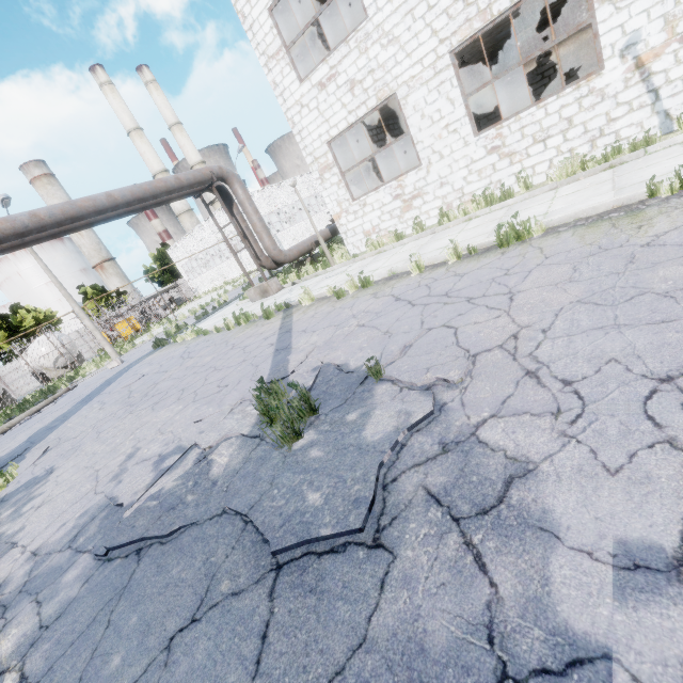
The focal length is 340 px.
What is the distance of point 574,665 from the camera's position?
1243 millimetres

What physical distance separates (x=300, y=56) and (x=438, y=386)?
577 inches

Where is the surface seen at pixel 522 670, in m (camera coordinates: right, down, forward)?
(0.68, 1.25, 1.29)

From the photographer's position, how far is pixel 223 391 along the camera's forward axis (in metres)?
5.67

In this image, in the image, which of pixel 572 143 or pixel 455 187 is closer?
pixel 572 143

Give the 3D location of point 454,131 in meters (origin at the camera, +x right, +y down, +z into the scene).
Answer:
(3.17, -5.90, 9.60)

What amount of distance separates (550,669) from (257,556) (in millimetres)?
1773

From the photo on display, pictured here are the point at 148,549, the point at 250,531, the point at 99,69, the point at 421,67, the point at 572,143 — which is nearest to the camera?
the point at 250,531

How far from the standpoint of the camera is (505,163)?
9.37 metres

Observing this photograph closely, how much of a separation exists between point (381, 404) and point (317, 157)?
38.0 feet

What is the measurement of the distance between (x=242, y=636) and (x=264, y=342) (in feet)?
20.5

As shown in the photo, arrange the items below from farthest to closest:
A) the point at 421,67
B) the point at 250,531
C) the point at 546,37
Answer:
the point at 546,37, the point at 421,67, the point at 250,531

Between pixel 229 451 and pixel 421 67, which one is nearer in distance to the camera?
pixel 229 451

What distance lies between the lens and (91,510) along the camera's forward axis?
13.9ft

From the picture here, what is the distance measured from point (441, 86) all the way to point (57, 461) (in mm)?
12832

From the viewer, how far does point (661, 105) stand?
7328 millimetres

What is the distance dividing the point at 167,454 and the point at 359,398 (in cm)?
287

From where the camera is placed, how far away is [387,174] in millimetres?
16078

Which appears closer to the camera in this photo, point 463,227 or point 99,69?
point 463,227

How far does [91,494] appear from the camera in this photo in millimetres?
4684

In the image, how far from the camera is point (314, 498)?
2.49m

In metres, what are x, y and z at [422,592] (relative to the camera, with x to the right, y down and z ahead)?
(0.40, 1.24, 1.69)

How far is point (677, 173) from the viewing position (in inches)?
175
